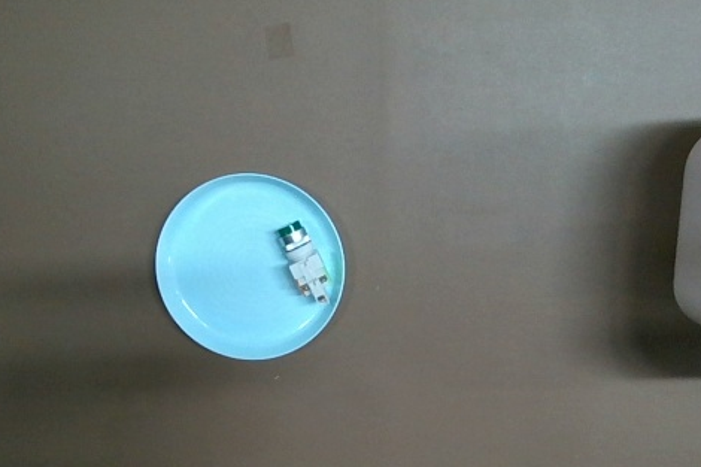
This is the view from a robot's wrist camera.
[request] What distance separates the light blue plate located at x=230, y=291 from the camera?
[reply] Approximately 58.0 cm.
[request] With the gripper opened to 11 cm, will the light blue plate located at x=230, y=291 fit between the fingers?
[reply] No.
